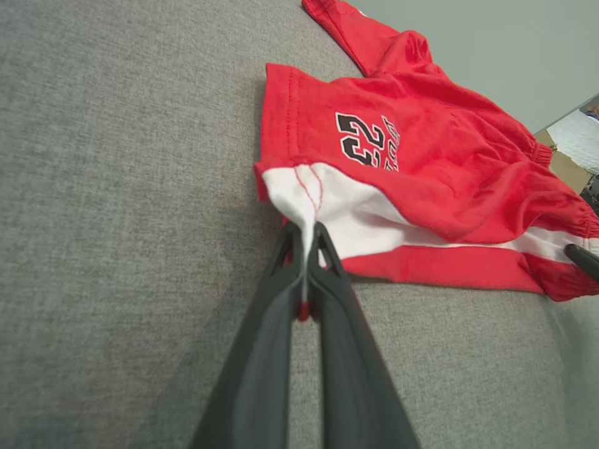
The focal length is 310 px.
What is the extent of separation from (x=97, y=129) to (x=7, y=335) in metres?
0.069

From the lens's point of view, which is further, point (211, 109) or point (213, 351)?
point (211, 109)

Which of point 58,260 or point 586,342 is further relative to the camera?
point 586,342

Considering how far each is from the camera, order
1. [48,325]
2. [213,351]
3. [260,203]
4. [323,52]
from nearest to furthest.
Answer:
[48,325] → [213,351] → [260,203] → [323,52]

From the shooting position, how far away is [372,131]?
0.175 metres

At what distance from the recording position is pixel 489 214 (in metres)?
0.192

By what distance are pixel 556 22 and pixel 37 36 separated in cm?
100.1

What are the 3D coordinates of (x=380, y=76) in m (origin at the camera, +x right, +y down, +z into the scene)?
(0.058, -0.107, 0.215)

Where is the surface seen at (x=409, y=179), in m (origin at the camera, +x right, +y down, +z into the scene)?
(0.059, -0.024, 0.164)

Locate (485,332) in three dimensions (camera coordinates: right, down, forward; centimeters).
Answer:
(10.9, 6.3, 17.8)

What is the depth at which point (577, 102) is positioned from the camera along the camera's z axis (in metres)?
0.928

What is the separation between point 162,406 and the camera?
86mm

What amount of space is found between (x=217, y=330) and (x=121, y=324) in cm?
2.9

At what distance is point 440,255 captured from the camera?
0.575 ft

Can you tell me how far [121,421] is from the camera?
80mm

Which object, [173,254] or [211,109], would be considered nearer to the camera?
[173,254]

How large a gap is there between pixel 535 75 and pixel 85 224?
110.9 cm

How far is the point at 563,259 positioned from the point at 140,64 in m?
0.289

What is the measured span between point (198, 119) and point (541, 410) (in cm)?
25.8

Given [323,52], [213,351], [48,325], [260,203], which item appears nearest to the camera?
[48,325]

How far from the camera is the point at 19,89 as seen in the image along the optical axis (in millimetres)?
94

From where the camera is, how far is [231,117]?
0.140m

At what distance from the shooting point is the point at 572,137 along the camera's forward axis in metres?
1.099
